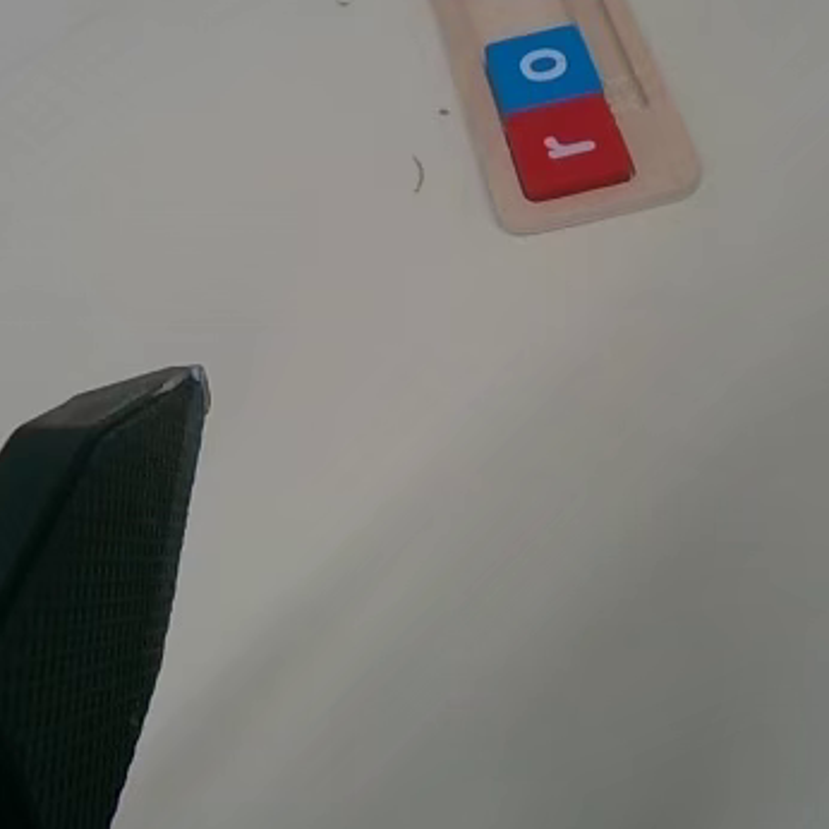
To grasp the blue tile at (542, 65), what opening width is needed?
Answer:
Roughly 3.3 centimeters.
